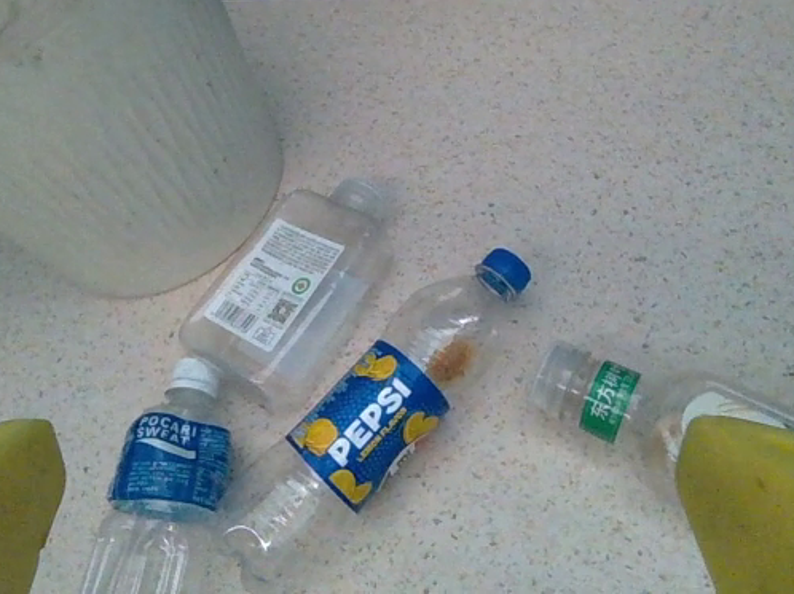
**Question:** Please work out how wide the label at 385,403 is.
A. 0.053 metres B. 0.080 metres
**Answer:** A

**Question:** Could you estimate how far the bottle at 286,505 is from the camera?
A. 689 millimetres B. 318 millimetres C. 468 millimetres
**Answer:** B

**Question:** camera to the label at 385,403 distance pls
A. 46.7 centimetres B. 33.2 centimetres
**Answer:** B

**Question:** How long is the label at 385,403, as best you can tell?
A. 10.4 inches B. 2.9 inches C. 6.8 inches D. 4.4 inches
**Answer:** B

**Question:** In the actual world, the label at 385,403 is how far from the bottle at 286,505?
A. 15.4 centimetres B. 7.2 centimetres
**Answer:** B

